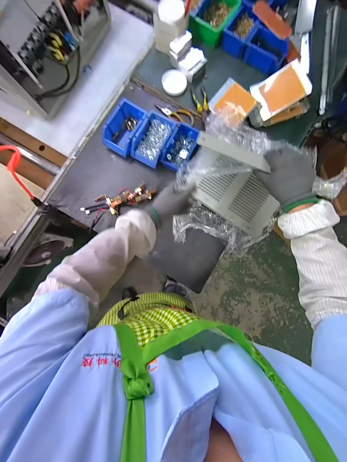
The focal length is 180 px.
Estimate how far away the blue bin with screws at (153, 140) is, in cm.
71.8
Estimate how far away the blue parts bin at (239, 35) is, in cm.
76.1
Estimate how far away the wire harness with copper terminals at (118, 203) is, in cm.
72.3
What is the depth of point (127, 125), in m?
0.685
